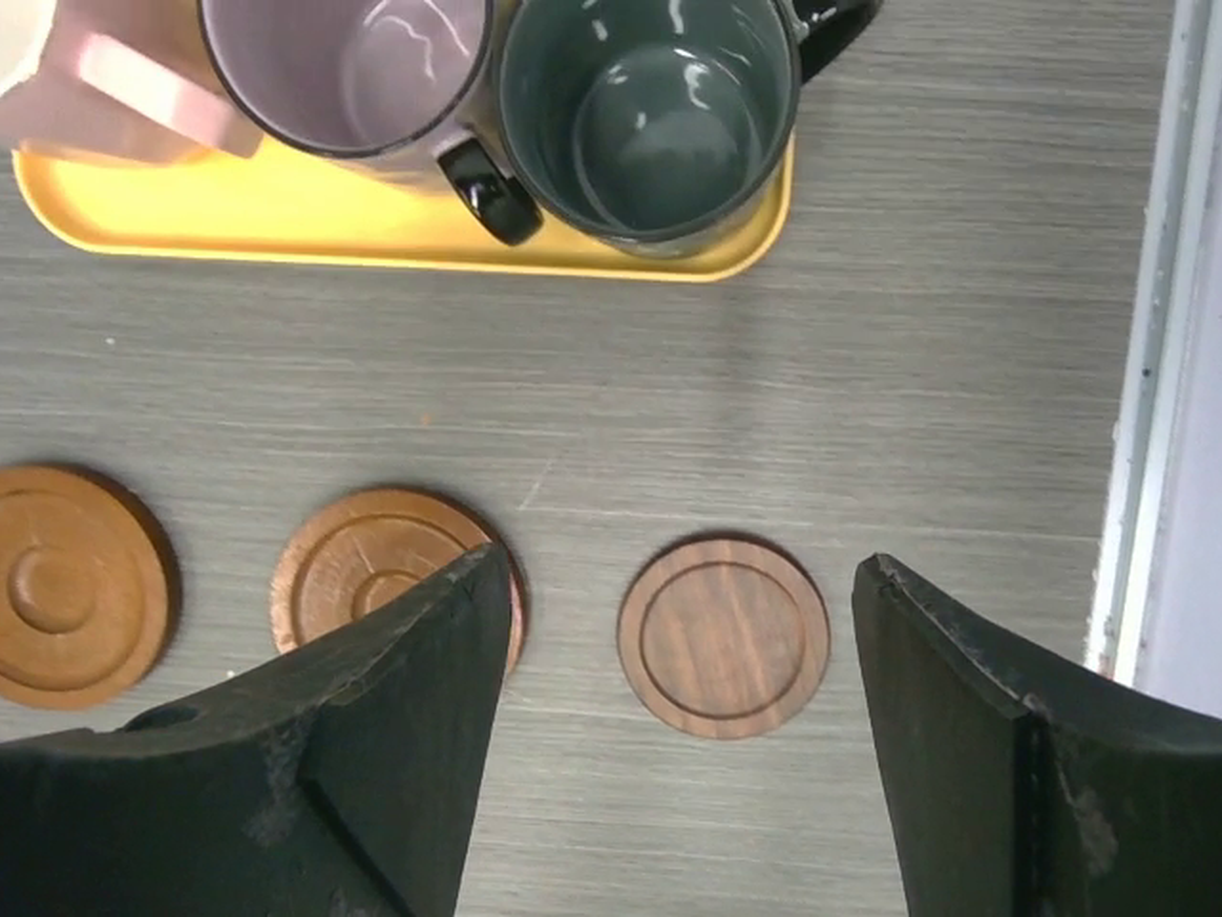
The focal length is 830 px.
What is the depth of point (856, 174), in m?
0.325
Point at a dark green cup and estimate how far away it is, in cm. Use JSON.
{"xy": [648, 85], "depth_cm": 31.0}
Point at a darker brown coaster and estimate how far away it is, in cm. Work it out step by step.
Location: (720, 625)
Endpoints: (619, 639), (829, 639)
Size in pixels = 829 − 619 = 210 px
Physical size ≈ 8.9 cm
Distance = focal length × physical size ÷ size in pixels = 830 × 8.9 ÷ 210 = 35.2 cm
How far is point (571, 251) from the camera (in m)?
0.334
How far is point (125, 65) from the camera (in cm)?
23.4
